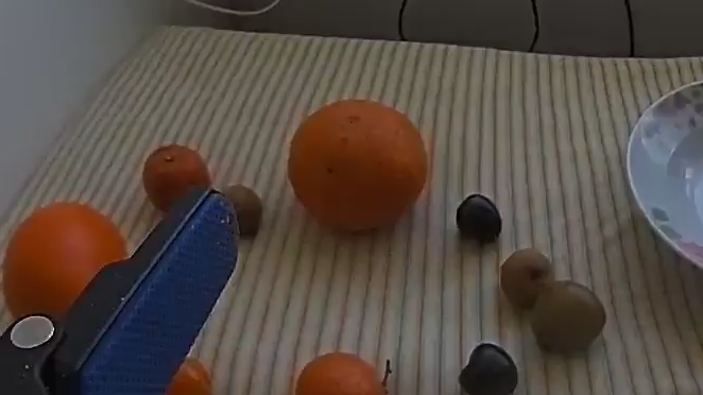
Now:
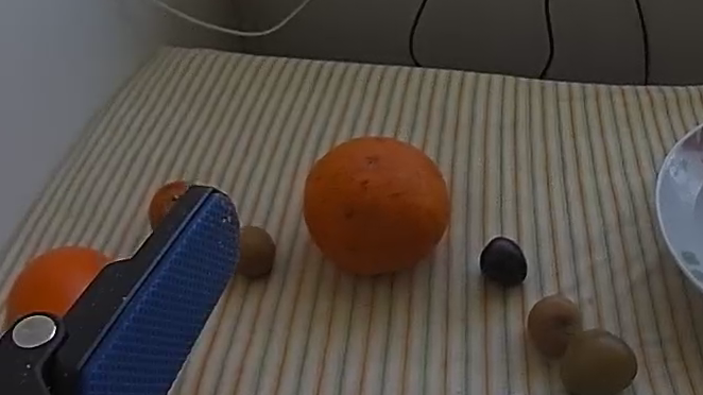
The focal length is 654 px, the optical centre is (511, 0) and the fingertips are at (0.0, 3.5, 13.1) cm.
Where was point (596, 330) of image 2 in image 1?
[566, 282]
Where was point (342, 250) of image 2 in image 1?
[323, 205]
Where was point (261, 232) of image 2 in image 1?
[250, 191]
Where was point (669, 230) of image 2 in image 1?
[639, 189]
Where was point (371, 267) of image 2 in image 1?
[352, 222]
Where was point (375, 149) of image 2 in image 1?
[356, 110]
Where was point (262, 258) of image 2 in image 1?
[249, 216]
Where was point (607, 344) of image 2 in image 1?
[577, 294]
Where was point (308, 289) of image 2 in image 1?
[292, 244]
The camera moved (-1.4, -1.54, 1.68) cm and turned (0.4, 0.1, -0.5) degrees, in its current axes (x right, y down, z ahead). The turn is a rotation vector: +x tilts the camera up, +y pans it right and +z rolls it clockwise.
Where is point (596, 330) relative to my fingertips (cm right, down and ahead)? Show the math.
Match in image 1: (566, 282)
Lens distortion: too large to triangulate
Depth ~ 25.3 cm
Right of the camera ~ 3.6 cm
Down from the camera ~ 14.1 cm
Offset = (right, down, depth) - fingertips = (3.6, 14.1, 25.3) - (0.0, 3.5, 13.1) = (3.6, 10.6, 12.2) cm
Between the fingers? no
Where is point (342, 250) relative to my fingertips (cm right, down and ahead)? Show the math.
Match in image 1: (323, 205)
Lens distortion: too large to triangulate
Depth ~ 28.2 cm
Right of the camera ~ -7.9 cm
Down from the camera ~ 11.6 cm
Offset = (right, down, depth) - fingertips = (-7.9, 11.6, 28.2) - (0.0, 3.5, 13.1) = (-7.9, 8.1, 15.1) cm
Between the fingers? no
